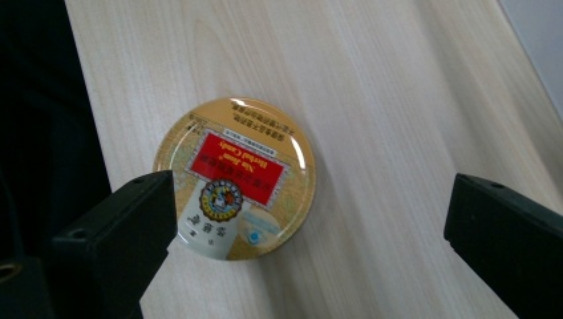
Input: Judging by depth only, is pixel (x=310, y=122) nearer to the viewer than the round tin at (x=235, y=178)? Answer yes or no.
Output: No
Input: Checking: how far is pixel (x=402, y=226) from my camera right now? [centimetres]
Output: Roughly 14.0 centimetres from the viewpoint.
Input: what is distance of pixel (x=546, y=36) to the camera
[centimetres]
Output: About 15.8 centimetres.
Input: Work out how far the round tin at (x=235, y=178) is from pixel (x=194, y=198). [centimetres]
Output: About 1.9 centimetres.
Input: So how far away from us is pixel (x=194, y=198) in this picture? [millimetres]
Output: Approximately 120 millimetres.
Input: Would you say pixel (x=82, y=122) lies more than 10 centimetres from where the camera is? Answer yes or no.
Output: Yes
